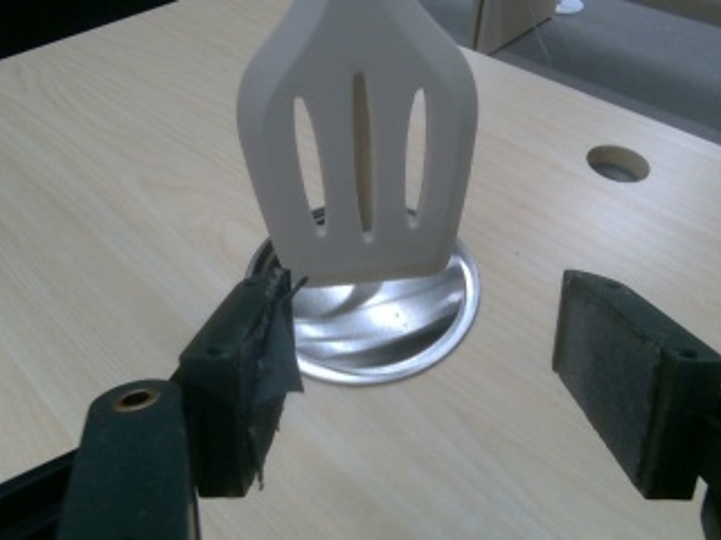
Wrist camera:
* **nearest pick (point (70, 23), the spatula blade near (361, 147)):** the spatula blade near (361, 147)
* **point (66, 419) depth from viewpoint:** 25.8 cm
* **closer: point (618, 491) or point (494, 295):** point (618, 491)
* **direct distance the spatula blade near (361, 147)–point (66, 419):** 21.7 cm
